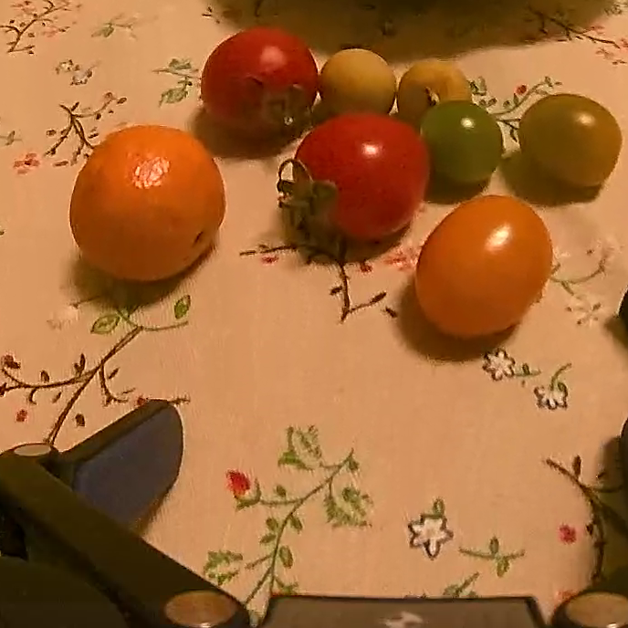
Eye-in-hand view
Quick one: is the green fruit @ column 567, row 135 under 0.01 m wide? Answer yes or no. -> No
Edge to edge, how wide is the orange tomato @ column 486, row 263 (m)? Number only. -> 0.038
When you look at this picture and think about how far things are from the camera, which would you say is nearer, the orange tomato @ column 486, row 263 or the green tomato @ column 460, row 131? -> orange tomato
